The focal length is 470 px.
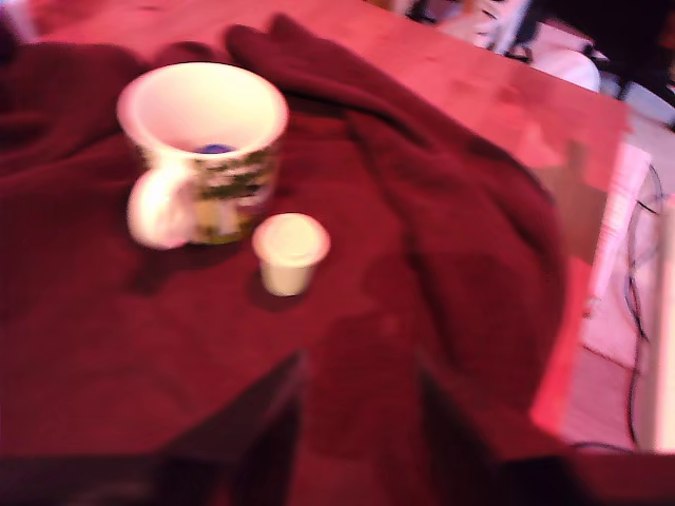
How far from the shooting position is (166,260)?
28.7 cm

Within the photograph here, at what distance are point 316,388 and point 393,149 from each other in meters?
0.20

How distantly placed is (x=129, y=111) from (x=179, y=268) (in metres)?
0.09

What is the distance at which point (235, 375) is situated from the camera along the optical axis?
0.25 meters

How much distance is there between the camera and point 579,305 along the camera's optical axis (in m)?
0.32

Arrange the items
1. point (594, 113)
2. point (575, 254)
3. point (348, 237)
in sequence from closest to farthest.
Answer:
point (348, 237), point (575, 254), point (594, 113)

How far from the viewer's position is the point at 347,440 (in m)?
0.23

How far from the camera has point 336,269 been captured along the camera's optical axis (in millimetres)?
302

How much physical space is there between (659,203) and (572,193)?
95mm

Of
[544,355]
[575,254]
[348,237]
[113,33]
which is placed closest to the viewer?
[544,355]

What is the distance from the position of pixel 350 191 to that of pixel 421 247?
72mm

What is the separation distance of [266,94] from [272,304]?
4.89 inches

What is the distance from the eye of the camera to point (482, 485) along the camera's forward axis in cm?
7.9

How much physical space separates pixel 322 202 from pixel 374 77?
163 mm

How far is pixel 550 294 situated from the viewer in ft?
0.99

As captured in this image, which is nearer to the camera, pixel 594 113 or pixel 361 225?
pixel 361 225

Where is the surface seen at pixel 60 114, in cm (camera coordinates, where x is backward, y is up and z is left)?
(-32.6, 9.7, 19.0)

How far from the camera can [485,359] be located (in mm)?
263

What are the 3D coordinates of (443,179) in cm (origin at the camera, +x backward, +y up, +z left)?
(-35.3, 5.8, -7.6)

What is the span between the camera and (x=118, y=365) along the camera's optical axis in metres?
0.24

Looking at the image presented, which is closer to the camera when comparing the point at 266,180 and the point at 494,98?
the point at 266,180

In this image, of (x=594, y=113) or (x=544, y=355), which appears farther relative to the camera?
(x=594, y=113)

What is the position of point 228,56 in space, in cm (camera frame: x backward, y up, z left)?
(-42.1, 17.7, 9.9)
